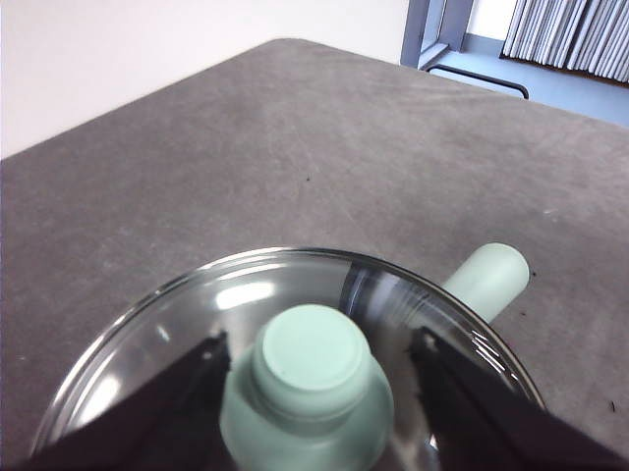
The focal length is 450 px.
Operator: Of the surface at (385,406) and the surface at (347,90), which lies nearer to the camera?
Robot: The surface at (385,406) is closer.
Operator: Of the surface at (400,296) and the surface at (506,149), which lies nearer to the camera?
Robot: The surface at (400,296) is closer.
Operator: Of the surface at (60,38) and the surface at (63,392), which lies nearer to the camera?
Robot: The surface at (63,392) is closer.
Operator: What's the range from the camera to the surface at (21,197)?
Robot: The depth is 17.4 in.
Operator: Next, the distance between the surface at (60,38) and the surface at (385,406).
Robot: Somewhere around 21.4 in.
